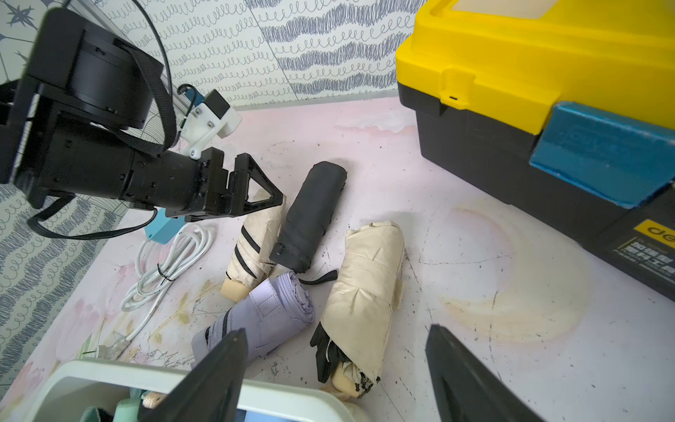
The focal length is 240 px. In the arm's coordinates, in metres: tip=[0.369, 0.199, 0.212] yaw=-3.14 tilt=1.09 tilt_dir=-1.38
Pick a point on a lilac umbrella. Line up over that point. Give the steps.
Lilac umbrella: pixel (262, 313)
Where the gripper would land: (396, 363)
Gap right in the image ≈ -0.144 m
Gap up in the image ≈ 0.045 m
Image right, in the arm's axes = (cos(yaw), sin(yaw)) = (cos(-3.14), sin(-3.14)) = (-1.000, -0.002)
Image up, in the arm's axes = (-sin(yaw), cos(yaw)) = (0.002, -1.000)
Move = gap right × image right + gap up × image up = -0.144 × (-1.000, -0.002) + 0.045 × (0.002, -1.000) = (0.144, -0.045) m
New position = tip + move = (0.369, 0.199) + (0.144, -0.045) = (0.513, 0.154) m
Length of the move = √(0.144² + (-0.045)²) = 0.151 m
Lined up to begin with (within 0.02 m)? 0.151 ≥ 0.02, so no
